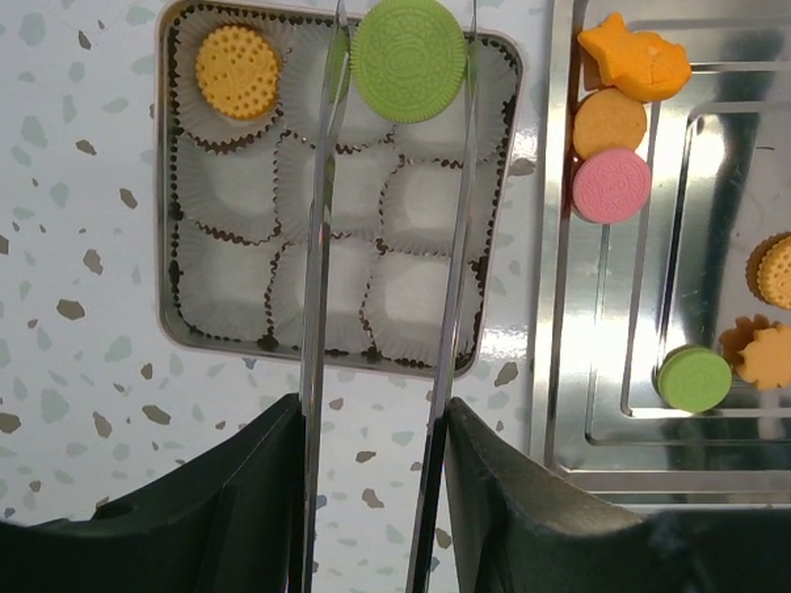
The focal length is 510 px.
| required lateral move for the orange cookie at (610,121) | Right |
| the pink cookie at (610,190) along-axis offset from the gripper tips | 17.5 cm |
| end effector tip to the paper cup at (226,276) distance | 21.3 cm |
